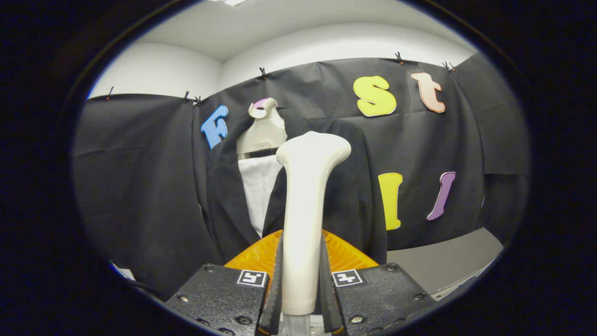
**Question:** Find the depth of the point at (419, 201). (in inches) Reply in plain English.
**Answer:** The point at (419, 201) is at a depth of 20.6 in.

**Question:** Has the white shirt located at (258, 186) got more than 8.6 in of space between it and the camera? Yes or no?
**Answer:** Yes.

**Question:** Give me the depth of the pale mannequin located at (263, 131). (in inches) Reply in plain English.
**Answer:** From the viewpoint of this photo, the pale mannequin located at (263, 131) is 12.6 in away.

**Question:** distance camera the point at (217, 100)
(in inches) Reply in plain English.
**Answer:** Along the camera's viewing axis, the point at (217, 100) is 34.2 in out.

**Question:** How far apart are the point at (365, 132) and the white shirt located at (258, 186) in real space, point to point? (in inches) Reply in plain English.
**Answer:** The white shirt located at (258, 186) lies at a distance from the point at (365, 132) of about 20.2 in.

